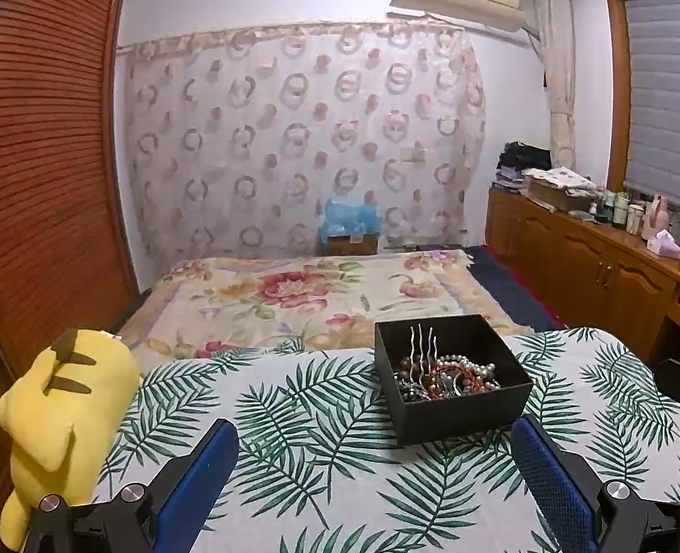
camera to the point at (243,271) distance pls 138.2 cm.
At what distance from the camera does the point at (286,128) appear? 192.0 cm.
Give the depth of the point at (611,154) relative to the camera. 142.4 cm.
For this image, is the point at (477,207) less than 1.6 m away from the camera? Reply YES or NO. NO.
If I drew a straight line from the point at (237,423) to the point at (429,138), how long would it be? 209.4 cm.
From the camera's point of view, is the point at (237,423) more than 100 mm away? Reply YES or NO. YES.
